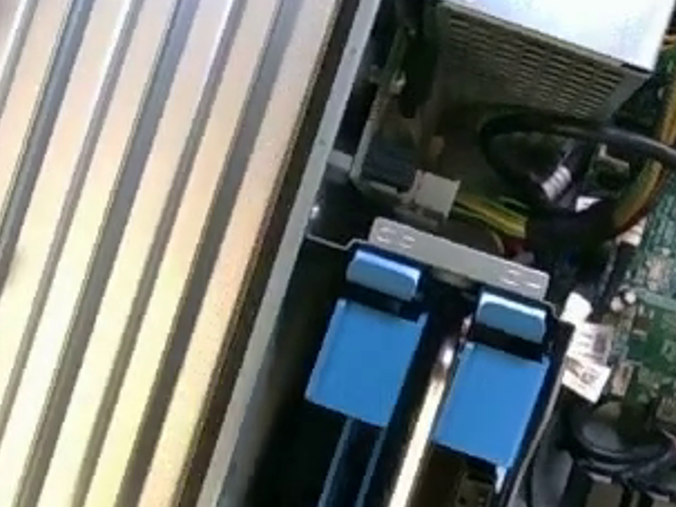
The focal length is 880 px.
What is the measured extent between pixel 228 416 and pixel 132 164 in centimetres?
21.0

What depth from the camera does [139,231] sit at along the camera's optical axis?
0.385 m

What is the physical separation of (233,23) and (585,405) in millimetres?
216

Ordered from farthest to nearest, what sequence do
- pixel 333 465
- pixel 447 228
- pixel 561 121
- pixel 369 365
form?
pixel 447 228
pixel 561 121
pixel 333 465
pixel 369 365

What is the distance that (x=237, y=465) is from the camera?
247 mm

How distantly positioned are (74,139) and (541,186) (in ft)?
0.641

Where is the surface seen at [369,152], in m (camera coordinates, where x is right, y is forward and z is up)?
(0.009, 0.228, 0.025)

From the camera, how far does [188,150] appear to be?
15.23 inches

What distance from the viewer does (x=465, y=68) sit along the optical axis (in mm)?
253

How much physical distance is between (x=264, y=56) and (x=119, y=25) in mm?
62

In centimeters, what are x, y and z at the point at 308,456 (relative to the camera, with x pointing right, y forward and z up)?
(-0.8, 25.6, -5.9)

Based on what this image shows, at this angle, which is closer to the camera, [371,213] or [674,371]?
[371,213]

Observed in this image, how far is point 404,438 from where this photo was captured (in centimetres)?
21.9

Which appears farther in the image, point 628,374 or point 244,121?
point 244,121

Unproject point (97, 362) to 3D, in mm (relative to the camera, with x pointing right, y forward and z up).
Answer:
(-100, 386, -47)

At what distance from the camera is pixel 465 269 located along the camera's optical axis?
8.25 inches

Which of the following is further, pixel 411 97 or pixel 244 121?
pixel 244 121

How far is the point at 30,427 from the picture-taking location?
0.387 m

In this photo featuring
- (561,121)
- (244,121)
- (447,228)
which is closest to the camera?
(561,121)

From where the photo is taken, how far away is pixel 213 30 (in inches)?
15.15

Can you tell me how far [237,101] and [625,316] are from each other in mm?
184

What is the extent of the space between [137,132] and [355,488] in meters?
0.212

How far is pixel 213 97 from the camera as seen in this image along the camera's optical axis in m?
0.387
